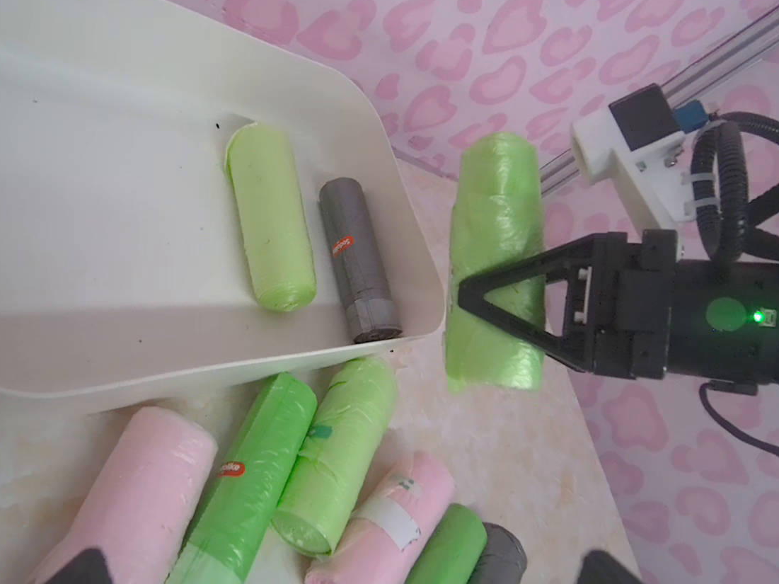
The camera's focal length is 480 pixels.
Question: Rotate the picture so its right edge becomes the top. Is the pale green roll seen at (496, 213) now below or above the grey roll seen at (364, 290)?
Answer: above

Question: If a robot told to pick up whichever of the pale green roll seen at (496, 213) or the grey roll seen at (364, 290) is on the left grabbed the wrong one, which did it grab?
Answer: the pale green roll

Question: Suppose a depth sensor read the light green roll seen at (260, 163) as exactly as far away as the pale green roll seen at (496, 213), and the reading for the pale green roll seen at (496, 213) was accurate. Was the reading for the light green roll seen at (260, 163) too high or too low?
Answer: too low

